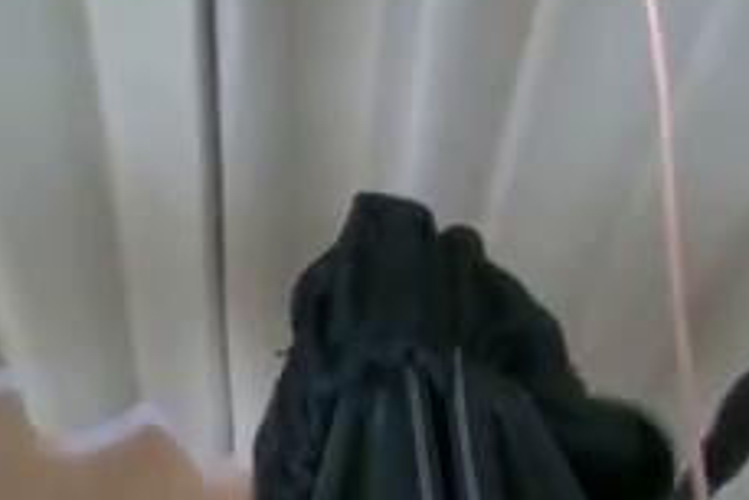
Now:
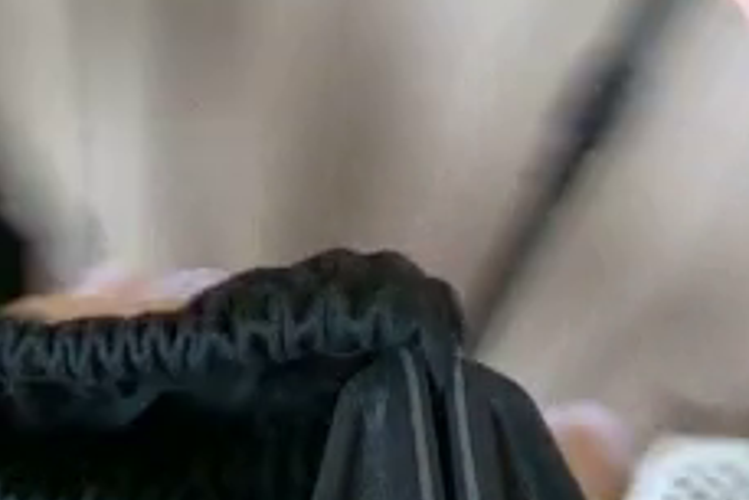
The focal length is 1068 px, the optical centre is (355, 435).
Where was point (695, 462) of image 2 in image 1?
out of view
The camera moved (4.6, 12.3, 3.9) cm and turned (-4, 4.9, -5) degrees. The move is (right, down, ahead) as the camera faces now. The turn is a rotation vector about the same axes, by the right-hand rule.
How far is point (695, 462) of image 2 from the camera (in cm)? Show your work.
Same point in image 1: out of view, so can't triangulate
Depth ≈ 102.9 cm
